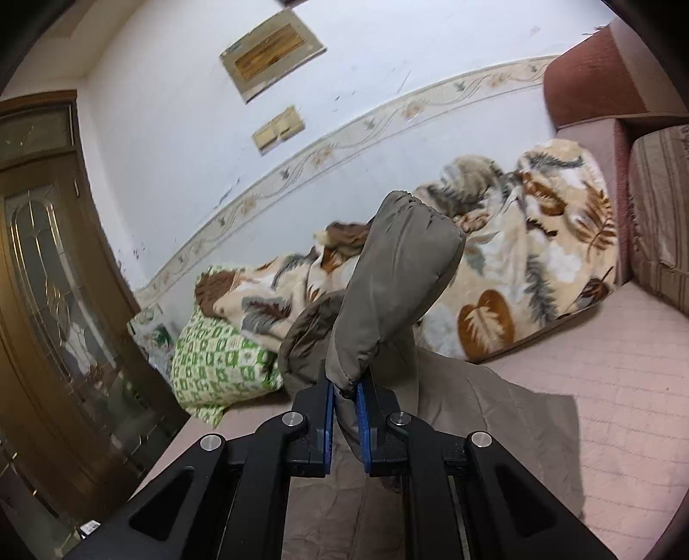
foreground pick, the leaf-print blanket seen at (538, 267) vs the spot at pixel (353, 235) ... the leaf-print blanket seen at (538, 267)
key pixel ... no key in view
